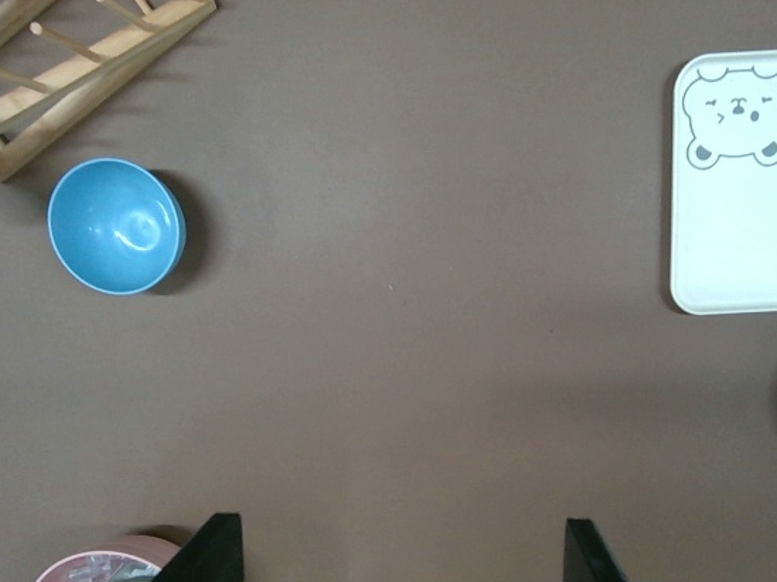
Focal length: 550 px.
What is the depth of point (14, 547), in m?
0.669
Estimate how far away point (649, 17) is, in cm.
55.6
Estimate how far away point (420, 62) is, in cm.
56.8
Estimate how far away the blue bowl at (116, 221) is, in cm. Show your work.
True span ≈ 13.4 cm
Opposite edges: (69, 271), (159, 181)
Apparent span = sqrt((159 - 69)^2 + (271 - 181)^2) = 127 px
Distance = focal length * true span / apparent span = 550 * 13.4 / 127 = 58.0 cm
